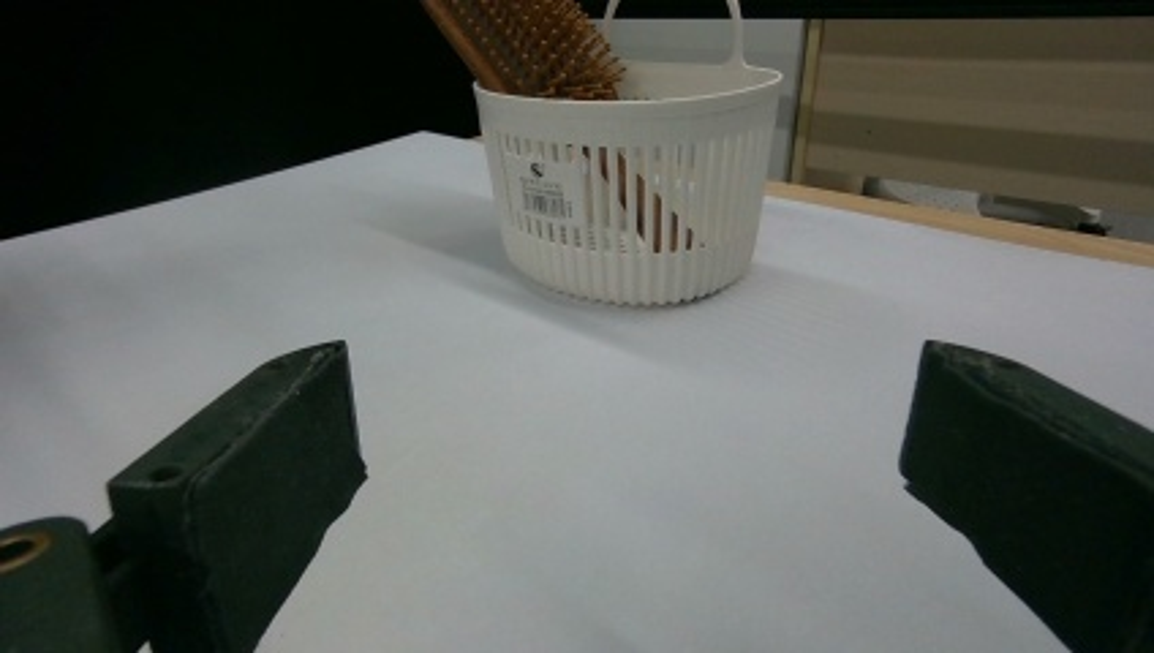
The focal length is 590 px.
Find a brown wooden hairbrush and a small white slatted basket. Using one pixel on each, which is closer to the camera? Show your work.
Brown wooden hairbrush: pixel (537, 44), depth ≈ 31.3 cm
Small white slatted basket: pixel (632, 191), depth ≈ 26.7 cm
Compare the depths: 26.7 < 31.3
Closer to the camera: small white slatted basket
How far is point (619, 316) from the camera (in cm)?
29.5
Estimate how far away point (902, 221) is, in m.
0.386
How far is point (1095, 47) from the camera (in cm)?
102.3
